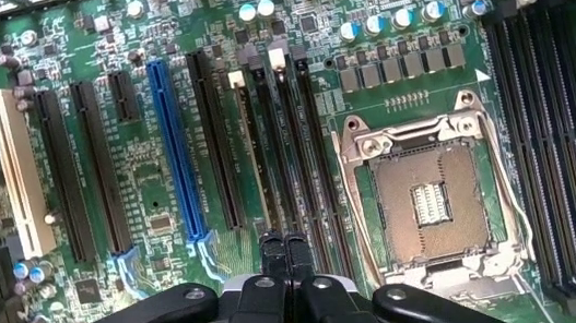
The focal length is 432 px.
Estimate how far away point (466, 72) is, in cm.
20.8
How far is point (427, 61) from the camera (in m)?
0.203
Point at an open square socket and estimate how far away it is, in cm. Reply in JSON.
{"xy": [430, 200], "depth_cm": 21.1}
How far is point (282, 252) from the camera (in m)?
0.139
